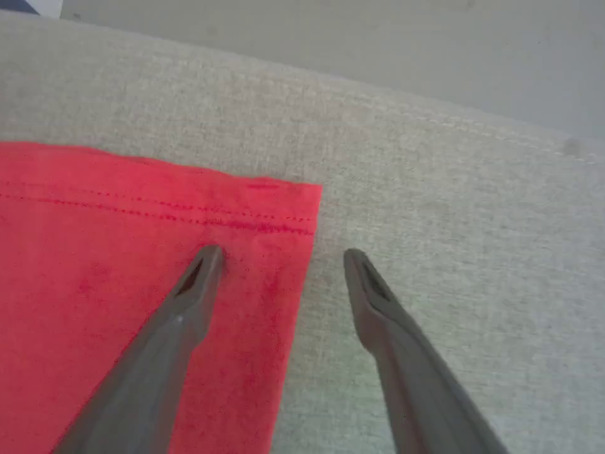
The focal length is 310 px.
Seen from the camera, point (471, 264) lies at a depth of 13.9 cm.
Seen from the camera, point (442, 325) lies at a depth of 13.2 cm.
Seen from the camera, point (566, 417) lies at a depth of 14.3 cm.
Seen from the camera, point (296, 421) lies at a depth of 12.2 cm.
